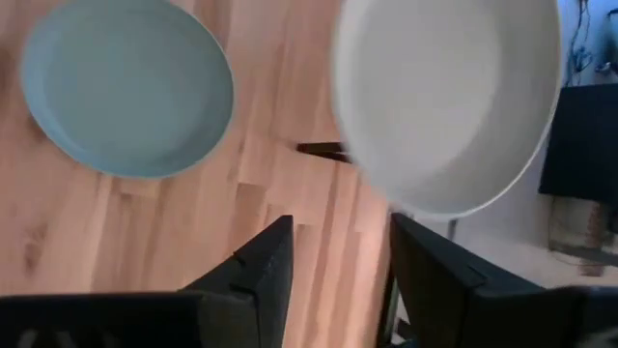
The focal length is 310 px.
In the approach direction, what's the distance between the fingertips and the pale blue-green plate at [127, 73]?
~24.2cm

If you want to line up with the pale blue-green plate at [127, 73], is it a left or a right move?
left

in the cam frame, jaws up or down toward the pale blue-green plate at [127, 73]
up

